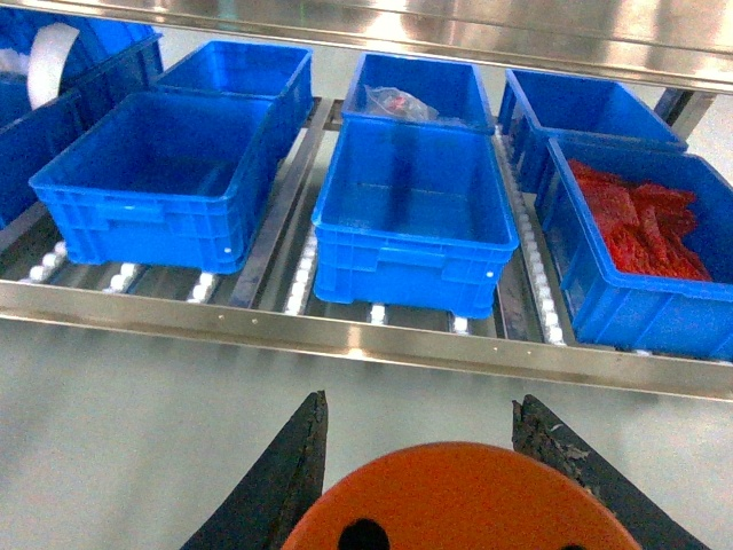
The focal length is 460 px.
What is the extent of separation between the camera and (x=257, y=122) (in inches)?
42.29

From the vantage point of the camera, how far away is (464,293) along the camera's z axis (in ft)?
2.580

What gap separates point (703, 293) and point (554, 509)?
2.528 feet

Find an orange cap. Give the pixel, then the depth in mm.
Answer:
[458, 499], 62 mm

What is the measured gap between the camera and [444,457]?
2.61 inches

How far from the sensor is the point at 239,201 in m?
0.808

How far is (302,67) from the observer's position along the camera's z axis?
4.107 feet

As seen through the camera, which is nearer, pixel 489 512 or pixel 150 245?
pixel 489 512

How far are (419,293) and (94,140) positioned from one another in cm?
68.8

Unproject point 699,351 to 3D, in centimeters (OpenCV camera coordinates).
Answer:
(57.3, 11.2, 79.9)

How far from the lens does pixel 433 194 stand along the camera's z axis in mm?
1106

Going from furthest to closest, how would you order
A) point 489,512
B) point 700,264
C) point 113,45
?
point 113,45 > point 700,264 > point 489,512

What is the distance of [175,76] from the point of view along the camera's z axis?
118.6 centimetres

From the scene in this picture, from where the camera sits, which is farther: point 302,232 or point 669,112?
point 669,112

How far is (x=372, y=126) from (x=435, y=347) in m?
0.530

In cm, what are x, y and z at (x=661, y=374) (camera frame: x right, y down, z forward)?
(49.8, 15.0, 78.5)

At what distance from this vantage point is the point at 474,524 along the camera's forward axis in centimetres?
6.0

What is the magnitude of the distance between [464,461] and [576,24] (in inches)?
17.87
